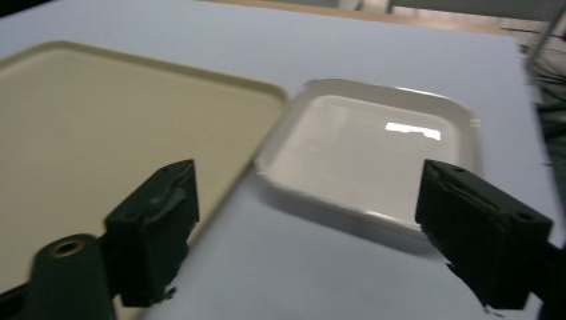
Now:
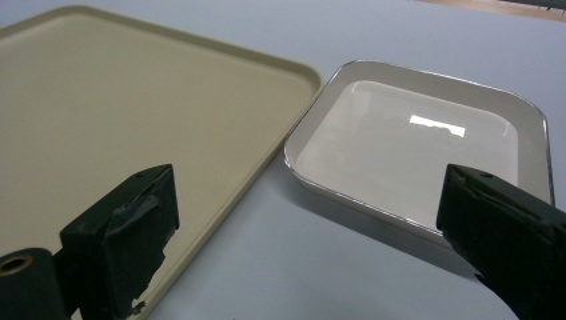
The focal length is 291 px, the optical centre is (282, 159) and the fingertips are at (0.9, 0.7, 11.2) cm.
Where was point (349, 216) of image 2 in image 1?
[324, 216]
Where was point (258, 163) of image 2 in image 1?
[234, 174]
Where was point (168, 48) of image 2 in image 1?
[148, 76]
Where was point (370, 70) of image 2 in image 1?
[332, 85]
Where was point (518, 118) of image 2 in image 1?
[456, 119]
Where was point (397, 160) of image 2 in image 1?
[359, 163]
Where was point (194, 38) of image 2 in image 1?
[171, 65]
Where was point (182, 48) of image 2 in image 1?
[160, 75]
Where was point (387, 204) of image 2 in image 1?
[360, 203]
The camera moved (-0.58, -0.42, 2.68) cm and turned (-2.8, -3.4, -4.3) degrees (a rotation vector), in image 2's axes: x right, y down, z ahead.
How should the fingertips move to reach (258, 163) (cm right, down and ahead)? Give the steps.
Same point in image 1: (234, 174)
Lens distortion: small
Without the rotation = (234, 174) rotated by (2.8, 3.4, 4.3) degrees = (251, 157)
Parallax in x = 251 - 258 = -7 px, too small to triangulate
Depth by eye: about 18.9 cm
Right of the camera = (x - centre x) * depth / focal length = (258 - 282) * 18.9 / 291 = -1.6 cm
Down from the camera = (y - centre y) * depth / focal length = (163 - 159) * 18.9 / 291 = 0.3 cm
From the fingertips = (right, down, depth) - fingertips = (-1.6, 0.3, 18.9) - (0.9, 0.7, 11.2) = (-2.5, -0.4, 7.7) cm
Would the fingertips close on that exact spot? no
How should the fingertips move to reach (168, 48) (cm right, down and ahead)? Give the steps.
Same point in image 1: (148, 76)
Lens distortion: small
Without the rotation = (148, 76) rotated by (2.8, 3.4, 4.3) degrees = (173, 53)
Parallax in x = 173 - 168 = 5 px, too small to triangulate
Depth by eye: about 30.8 cm
Right of the camera: about -12.1 cm
Down from the camera: about -11.9 cm
From the fingertips = (right, down, depth) - fingertips = (-12.1, -11.9, 30.8) - (0.9, 0.7, 11.2) = (-13.0, -12.6, 19.6) cm
Would the fingertips close on that exact spot? no
